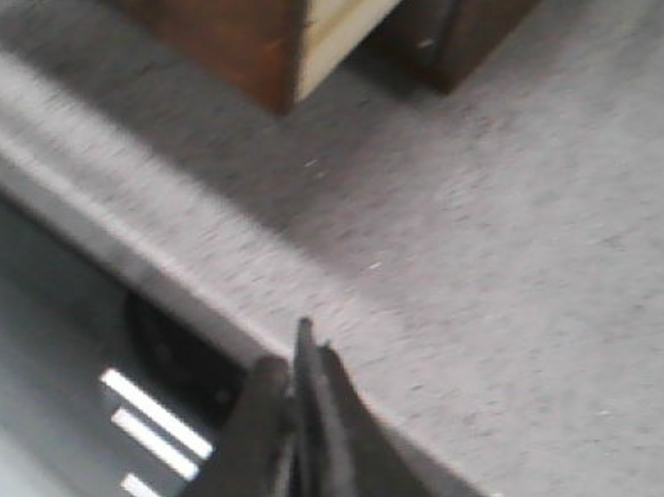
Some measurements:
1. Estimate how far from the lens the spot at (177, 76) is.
Approx. 17.0 inches
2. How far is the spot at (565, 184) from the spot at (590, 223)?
Approx. 1.0 inches
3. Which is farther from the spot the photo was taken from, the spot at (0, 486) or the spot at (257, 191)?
The spot at (0, 486)
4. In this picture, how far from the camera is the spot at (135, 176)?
Approx. 15.6 inches
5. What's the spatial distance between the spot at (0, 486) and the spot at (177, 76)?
Approx. 35.5 inches
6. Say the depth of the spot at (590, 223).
Approx. 16.5 inches
